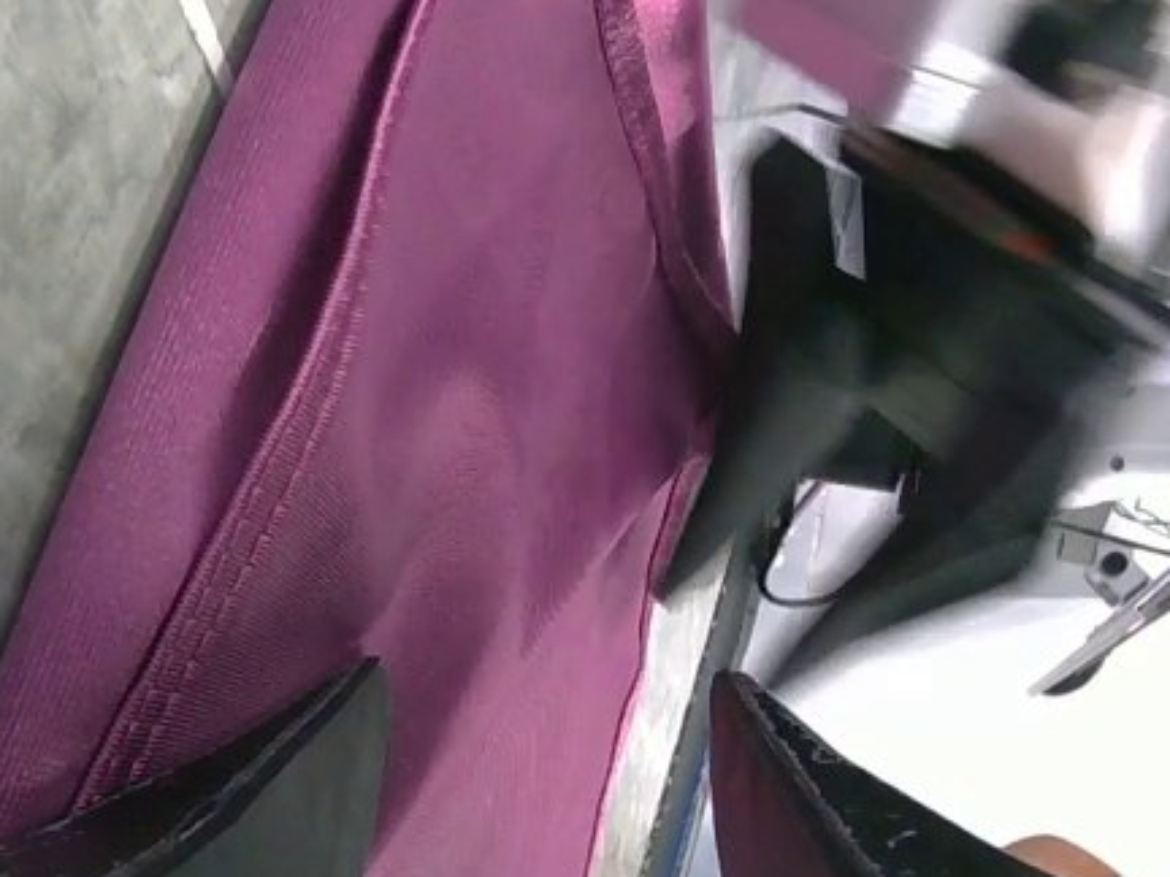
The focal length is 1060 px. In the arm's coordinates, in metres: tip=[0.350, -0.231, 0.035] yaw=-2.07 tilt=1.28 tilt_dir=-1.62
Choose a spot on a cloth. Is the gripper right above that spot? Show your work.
Cloth: pixel (402, 426)
Spot straight below the gripper: (383, 662)
Error right in the picture ≈ 0.007 m
Error up in the picture ≈ 0.035 m
Picture right, in the arm's axes = (cos(yaw), sin(yaw)) = (cos(-2.07), sin(-2.07)) = (-0.479, -0.878)
Picture up, in the arm's axes = (-sin(yaw), cos(yaw)) = (0.878, -0.479)
Move = error right × picture right + error up × picture up = 0.007 × (-0.479, -0.878) + 0.035 × (0.878, -0.479) = (0.027, -0.023) m
New position = tip + move = (0.350, -0.231) + (0.027, -0.023) = (0.377, -0.254) m
Length of the move = √(0.027² + (-0.023)²) = 0.035 m
Lined up (within 0.02 m)? 0.035 ≥ 0.02, so no
